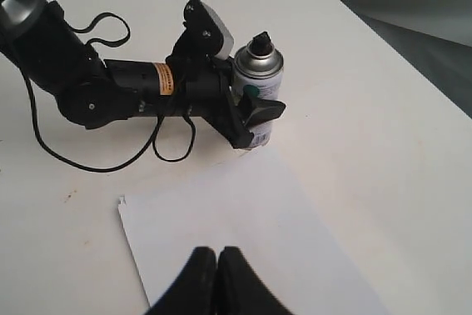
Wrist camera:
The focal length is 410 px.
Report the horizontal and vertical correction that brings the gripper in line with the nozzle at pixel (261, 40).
Right 6.0cm, up 6.3cm.
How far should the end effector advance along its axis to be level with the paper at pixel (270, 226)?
34.4cm.
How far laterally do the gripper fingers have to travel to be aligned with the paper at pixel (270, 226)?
Right 7.4cm.
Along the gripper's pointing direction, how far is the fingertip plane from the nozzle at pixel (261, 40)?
38.8cm.
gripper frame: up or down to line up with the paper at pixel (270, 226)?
Down.
